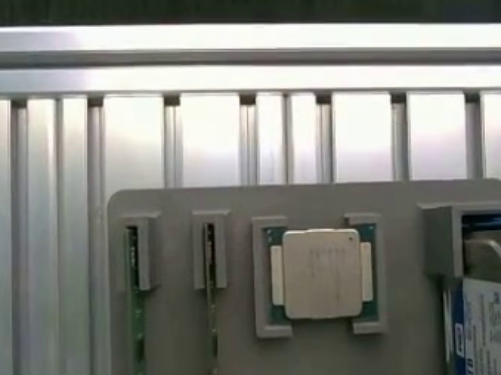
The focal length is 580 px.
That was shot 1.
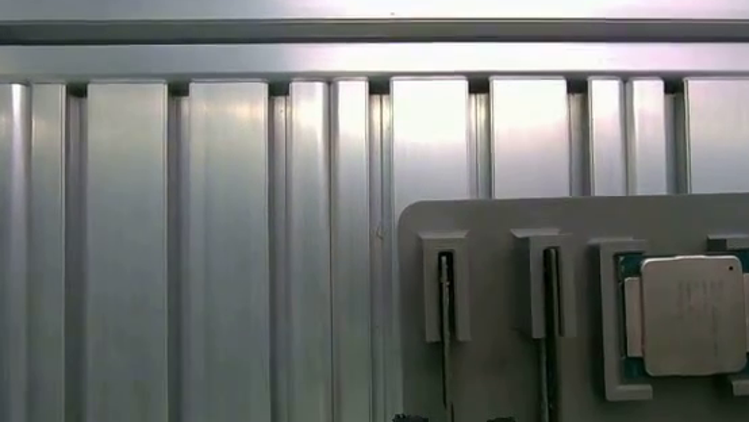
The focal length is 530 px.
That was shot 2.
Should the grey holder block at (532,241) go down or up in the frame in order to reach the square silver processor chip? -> down
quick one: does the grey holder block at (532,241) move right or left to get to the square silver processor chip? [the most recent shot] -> right
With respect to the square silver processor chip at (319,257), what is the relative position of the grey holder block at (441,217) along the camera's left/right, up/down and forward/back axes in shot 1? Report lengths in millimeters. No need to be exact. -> 57 right, 19 up and 7 back
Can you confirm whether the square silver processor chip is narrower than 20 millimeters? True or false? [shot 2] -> False
